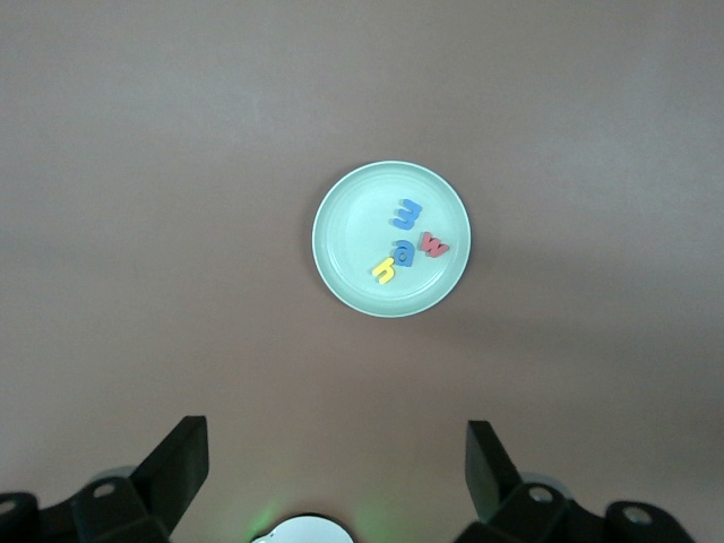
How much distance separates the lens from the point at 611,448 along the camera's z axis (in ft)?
2.141

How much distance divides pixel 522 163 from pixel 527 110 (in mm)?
64

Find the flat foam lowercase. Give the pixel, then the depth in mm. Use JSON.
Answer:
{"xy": [406, 258], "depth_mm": 574}

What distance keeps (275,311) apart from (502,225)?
325mm

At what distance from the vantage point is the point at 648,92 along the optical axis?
53.2 centimetres

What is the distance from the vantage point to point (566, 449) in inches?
25.69

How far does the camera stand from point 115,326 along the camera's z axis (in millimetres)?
607

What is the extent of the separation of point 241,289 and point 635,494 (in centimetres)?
67.1

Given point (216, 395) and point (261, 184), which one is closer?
point (261, 184)

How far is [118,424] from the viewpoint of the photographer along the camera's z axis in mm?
643

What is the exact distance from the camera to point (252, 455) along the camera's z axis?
655 millimetres

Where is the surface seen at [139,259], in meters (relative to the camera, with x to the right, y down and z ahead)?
(-0.302, -0.022, 0.584)

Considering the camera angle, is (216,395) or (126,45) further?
(216,395)

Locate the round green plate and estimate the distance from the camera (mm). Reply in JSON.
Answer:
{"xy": [339, 243], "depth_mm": 573}

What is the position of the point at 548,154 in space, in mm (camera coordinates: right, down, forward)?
(230, -154, 550)

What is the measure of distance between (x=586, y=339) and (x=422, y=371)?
0.765 feet

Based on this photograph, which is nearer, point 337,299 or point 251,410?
point 337,299

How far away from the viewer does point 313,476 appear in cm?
66.4

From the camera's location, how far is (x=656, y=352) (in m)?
0.614
